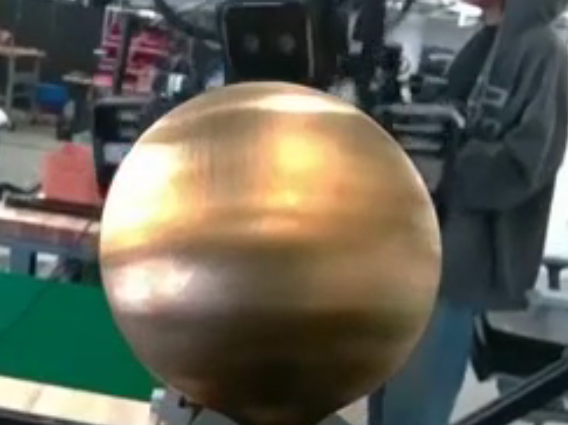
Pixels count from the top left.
Tell me the distance between the camera and the spot at pixel (206, 117). Give it in m. Round it. Leave out the unit.
Answer: 0.1
Tell me: the spot at pixel (38, 141) or the spot at pixel (33, 225), which is nearer the camera?
Answer: spot at pixel (33, 225)
Given the spot at pixel (393, 323) and the spot at pixel (10, 78), return the one farther from the camera.
Answer: spot at pixel (10, 78)
Depth of the spot at pixel (12, 262) from the viewer in m? Round it. Leave out the unit.
Answer: 1.8
Does the spot at pixel (106, 325) sit beyond the 3m mark from the camera? (yes/no)
Answer: No.
